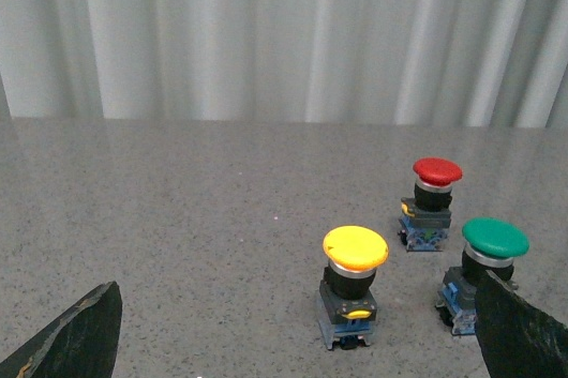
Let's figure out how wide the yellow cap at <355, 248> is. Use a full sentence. The real-world width of the yellow cap at <355, 248> is close to 3.7 cm.
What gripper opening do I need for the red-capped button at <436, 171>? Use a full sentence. The width of the red-capped button at <436, 171> is 3.7 cm.
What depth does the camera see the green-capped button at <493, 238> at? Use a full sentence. The distance between the lens and the green-capped button at <493, 238> is 26.5 cm.
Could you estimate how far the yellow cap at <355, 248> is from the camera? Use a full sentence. In this image, the depth of the yellow cap at <355, 248> is roughly 25.4 cm.
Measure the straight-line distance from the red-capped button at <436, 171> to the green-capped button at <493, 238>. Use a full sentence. The estimated distance from the green-capped button at <493, 238> to the red-capped button at <436, 171> is 8.8 cm.
